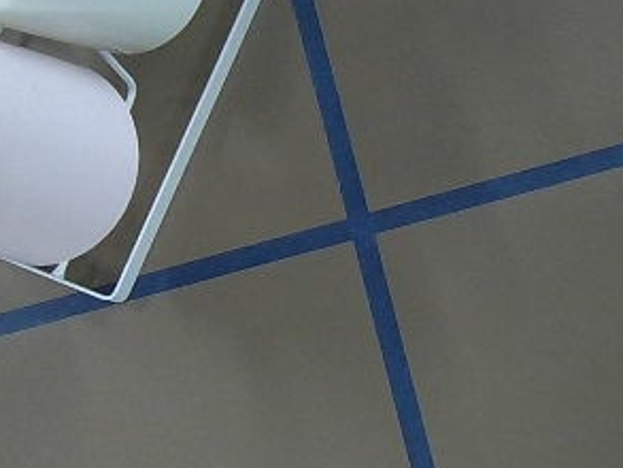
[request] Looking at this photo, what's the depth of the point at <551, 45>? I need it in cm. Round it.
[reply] Roughly 43 centimeters.
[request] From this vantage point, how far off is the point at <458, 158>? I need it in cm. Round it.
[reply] Roughly 43 centimeters.
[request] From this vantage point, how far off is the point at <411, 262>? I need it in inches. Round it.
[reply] Roughly 17 inches.
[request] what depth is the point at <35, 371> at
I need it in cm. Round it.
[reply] Roughly 45 centimeters.
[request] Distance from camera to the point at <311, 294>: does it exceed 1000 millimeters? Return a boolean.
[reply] False
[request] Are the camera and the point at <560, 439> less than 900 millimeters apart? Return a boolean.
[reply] True
